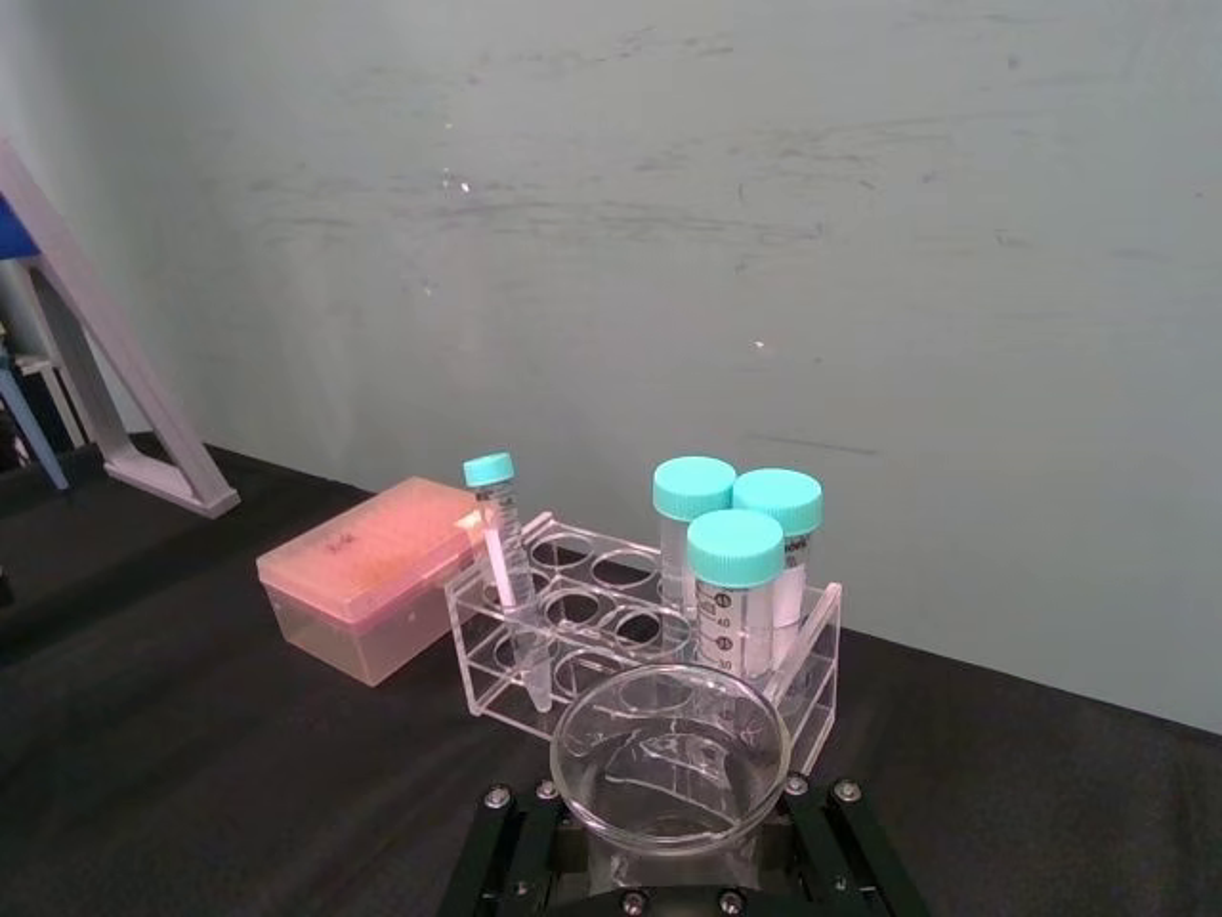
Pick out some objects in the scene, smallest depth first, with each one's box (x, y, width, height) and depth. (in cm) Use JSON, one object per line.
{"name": "pink plastic box", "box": [258, 478, 221, 208], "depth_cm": 36.8}
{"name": "white metal frame", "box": [0, 138, 239, 380], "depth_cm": 56.1}

